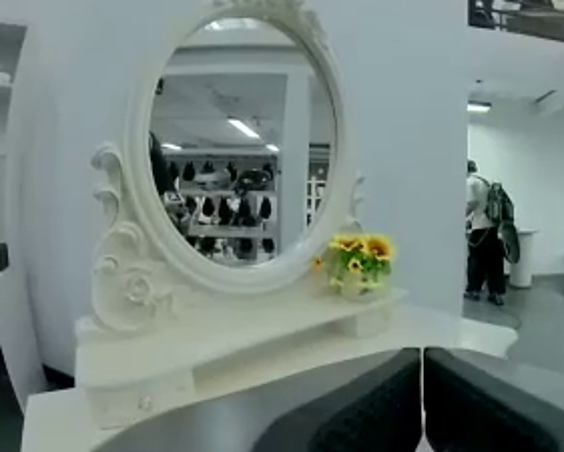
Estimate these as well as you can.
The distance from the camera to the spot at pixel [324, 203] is 77.2 cm.
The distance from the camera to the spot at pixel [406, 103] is 86.5 cm.
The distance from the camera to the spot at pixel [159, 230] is 56.0 cm.
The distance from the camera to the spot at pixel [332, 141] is 76.2 cm.
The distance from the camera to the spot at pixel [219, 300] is 65.0 cm.
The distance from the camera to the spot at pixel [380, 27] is 81.6 cm.
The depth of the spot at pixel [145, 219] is 54.3 cm.
